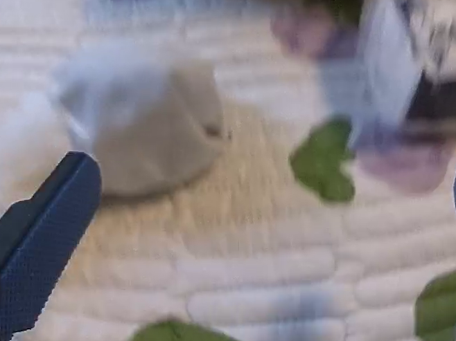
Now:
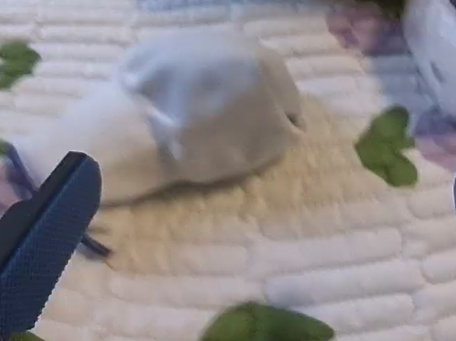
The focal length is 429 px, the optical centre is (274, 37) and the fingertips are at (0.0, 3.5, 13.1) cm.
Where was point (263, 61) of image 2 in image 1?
[177, 71]
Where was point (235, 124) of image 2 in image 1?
[149, 136]
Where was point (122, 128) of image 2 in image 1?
[45, 139]
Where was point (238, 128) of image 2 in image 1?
[152, 141]
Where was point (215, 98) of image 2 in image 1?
[126, 110]
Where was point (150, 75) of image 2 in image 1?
[69, 86]
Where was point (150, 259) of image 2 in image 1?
[76, 269]
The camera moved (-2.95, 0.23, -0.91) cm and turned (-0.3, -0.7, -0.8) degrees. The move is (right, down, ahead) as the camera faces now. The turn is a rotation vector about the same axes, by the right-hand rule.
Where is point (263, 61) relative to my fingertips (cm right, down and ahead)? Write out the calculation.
Match in image 1: (177, 71)
Lens distortion: small
With the camera's turn undone = (177, 71) rotated by (0.3, 0.7, 0.8) degrees = (182, 67)
Disparity in x = 182 - 263 = -81 px
Pixels from centre = 182 - 274 = -92 px
Depth = (focal length × move right - pixels from centre × move ahead) / disparity = (429 × (-2.95) - (-92) × (-0.91)) / (-81) = (-1265.55 - 83.72) / (-81) = -1349.27 / (-81) = 16.7 cm
Right of the camera = (x - centre x) × depth / focal length = (263 - 274) × 16.7 / 429 = -0.4 cm
Down from the camera = (y - centre y) × depth / focal length = (61 - 37) × 16.7 / 429 = 0.9 cm
Offset = (right, down, depth) - fingertips = (-0.4, 0.9, 16.7) - (0.0, 3.5, 13.1) = (-0.4, -2.6, 3.6) cm
Would the fingertips close on that exact spot? no
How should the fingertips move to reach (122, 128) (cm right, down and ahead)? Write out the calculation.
Match in image 1: (45, 139)
Lens distortion: too large to triangulate
Estimated depth ≈ 15.9 cm
Right of the camera ≈ -6.0 cm
Down from the camera ≈ 3.6 cm
Offset = (right, down, depth) - fingertips = (-6.0, 3.6, 15.9) - (0.0, 3.5, 13.1) = (-6.0, 0.1, 2.8) cm
Would the fingertips close on that exact spot? no
